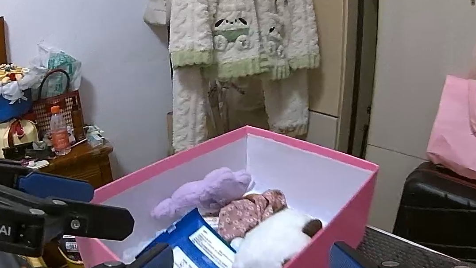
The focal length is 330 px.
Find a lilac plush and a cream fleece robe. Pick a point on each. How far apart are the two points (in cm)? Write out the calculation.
Lilac plush: at (224, 185), depth ≈ 35.2 cm
Cream fleece robe: at (244, 17), depth ≈ 96.0 cm
Gap in the image plane ≈ 50.7 cm
Depth gap = 96.0 − 35.2 = 60.8 cm
Distance = √(gap in the image plane² + depth gap²) = √(50.7² + 60.8²) = 79.2 cm
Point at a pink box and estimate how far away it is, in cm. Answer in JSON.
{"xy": [325, 184], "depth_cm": 42.6}
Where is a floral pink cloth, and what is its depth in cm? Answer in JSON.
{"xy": [249, 211], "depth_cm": 36.8}
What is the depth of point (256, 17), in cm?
99.2
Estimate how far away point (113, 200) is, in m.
0.33
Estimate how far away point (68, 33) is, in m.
1.16
